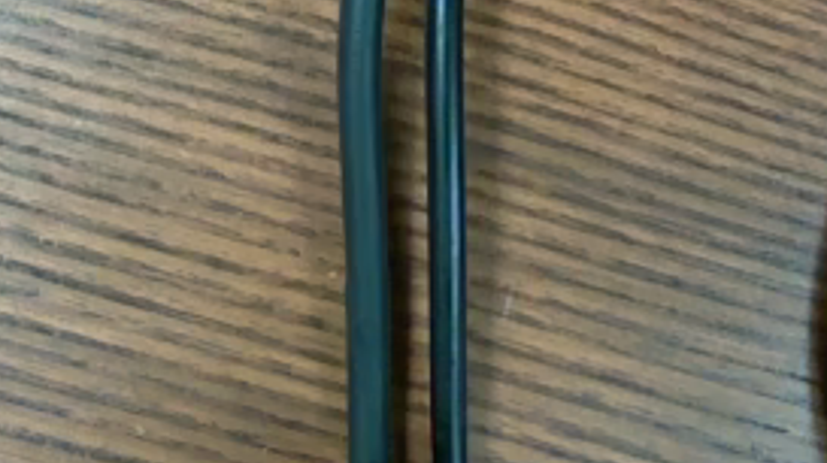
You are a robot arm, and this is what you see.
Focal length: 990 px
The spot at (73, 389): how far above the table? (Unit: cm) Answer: 0.0
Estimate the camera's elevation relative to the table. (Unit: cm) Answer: 9.7
